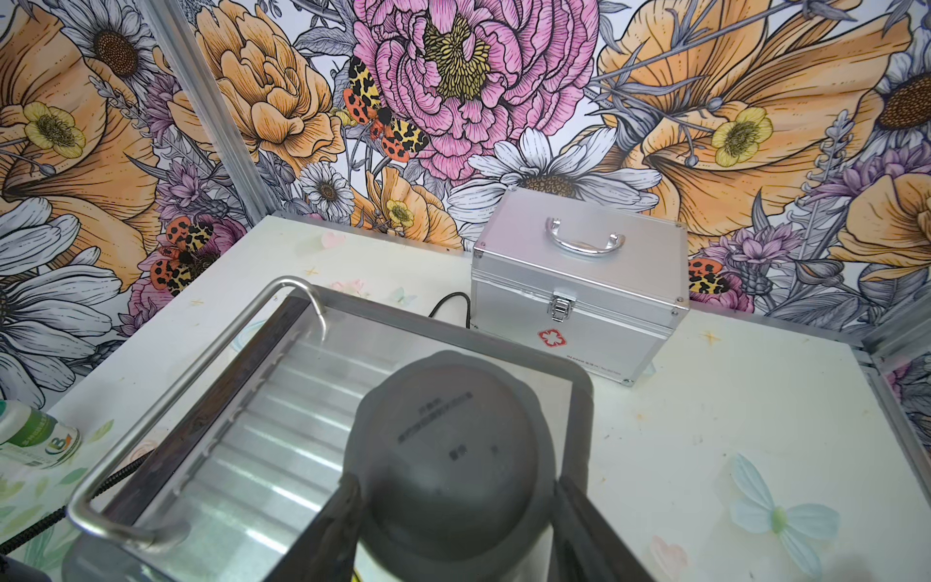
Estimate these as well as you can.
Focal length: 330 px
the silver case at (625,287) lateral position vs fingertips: 7.6in to the right
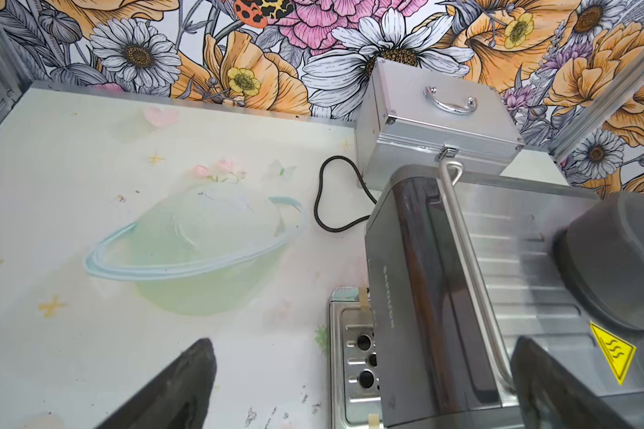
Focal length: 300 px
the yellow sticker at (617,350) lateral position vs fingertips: 6.0in to the right
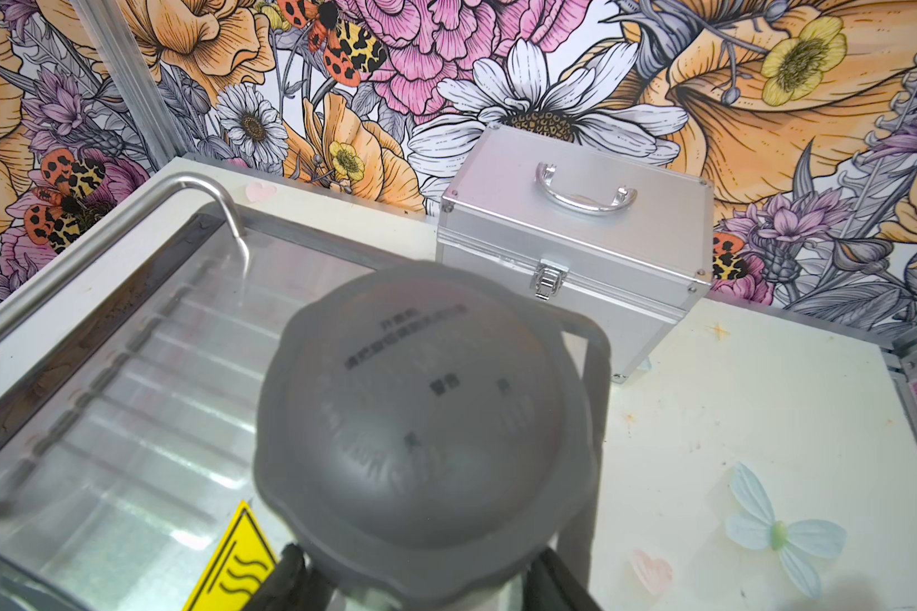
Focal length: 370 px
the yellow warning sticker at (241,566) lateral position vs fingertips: 2.0in to the left
